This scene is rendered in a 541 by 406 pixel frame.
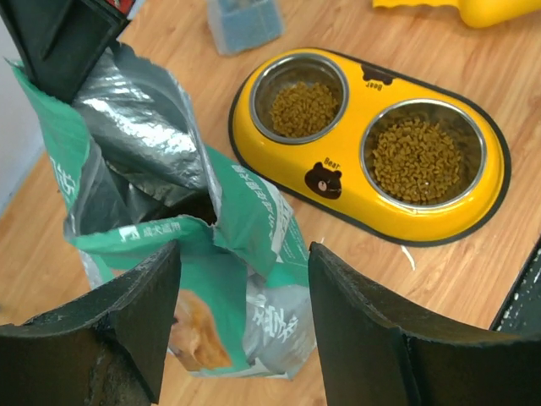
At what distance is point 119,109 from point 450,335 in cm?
21.6

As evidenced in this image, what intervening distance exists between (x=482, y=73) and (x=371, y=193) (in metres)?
0.232

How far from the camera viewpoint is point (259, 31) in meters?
0.548

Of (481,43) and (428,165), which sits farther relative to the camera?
(481,43)

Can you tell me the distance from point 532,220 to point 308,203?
10.39 inches

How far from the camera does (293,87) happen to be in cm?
53.4

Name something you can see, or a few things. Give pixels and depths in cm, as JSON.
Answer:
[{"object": "bag", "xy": [254, 219], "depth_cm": 19.0}, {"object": "brown kibble", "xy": [416, 156], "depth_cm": 46.4}]

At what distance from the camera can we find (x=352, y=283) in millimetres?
103

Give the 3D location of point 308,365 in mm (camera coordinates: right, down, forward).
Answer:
(46, 201, 453)

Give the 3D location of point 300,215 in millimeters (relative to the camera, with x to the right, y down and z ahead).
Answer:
(40, 17, 500)

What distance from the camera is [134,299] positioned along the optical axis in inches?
3.39

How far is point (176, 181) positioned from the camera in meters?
0.249

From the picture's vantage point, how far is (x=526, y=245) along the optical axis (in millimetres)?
440

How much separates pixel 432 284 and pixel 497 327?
80 millimetres

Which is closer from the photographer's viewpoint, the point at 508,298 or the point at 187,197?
the point at 187,197

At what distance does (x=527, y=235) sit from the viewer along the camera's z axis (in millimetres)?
442

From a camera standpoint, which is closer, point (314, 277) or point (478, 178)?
point (314, 277)

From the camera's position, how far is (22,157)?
2.013 feet
